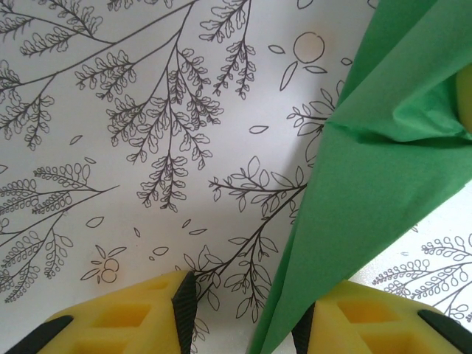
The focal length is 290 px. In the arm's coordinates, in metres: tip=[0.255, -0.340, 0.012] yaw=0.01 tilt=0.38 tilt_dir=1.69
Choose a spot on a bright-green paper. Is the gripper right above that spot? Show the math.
Bright-green paper: at (394, 158)
Going straight down, the gripper lands at: (244, 282)
Gap right in the image ~ 0.040 m
Gap up in the image ~ 0.040 m
Image right, in the arm's axes = (cos(yaw), sin(yaw)) = (cos(0.01), sin(0.01)) = (1.000, 0.010)
Image up, in the arm's axes = (-sin(yaw), cos(yaw)) = (-0.010, 1.000)
Move = gap right * image right + gap up * image up = 0.040 * (1.000, 0.010) + 0.040 * (-0.010, 1.000) = (0.040, 0.040) m
New position = tip + move = (0.255, -0.340) + (0.040, 0.040) = (0.295, -0.300) m
Length of the move = sqrt(0.040**2 + 0.040**2) = 0.057 m
Lined up (within 0.02 m)? 0.057 >= 0.02, so no
